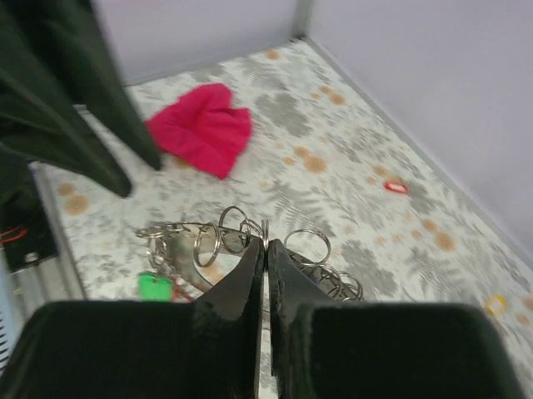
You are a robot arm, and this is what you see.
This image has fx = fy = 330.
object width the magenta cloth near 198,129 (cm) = 15.8
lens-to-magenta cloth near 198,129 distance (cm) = 63.2
